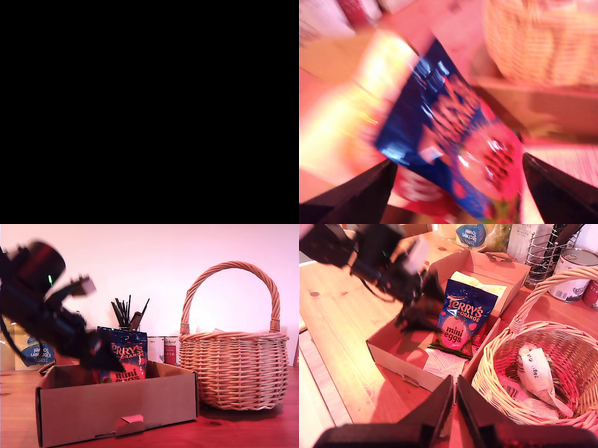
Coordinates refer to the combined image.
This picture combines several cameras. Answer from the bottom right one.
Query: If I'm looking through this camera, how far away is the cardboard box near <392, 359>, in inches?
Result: 15.0
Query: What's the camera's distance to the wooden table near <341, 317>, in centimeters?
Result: 54.2
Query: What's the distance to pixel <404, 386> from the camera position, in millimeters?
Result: 406
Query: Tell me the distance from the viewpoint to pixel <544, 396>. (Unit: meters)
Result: 0.336
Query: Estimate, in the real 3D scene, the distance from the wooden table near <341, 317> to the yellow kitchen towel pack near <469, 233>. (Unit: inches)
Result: 20.8
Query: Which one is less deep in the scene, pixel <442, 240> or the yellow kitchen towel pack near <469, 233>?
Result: yellow kitchen towel pack near <469, 233>
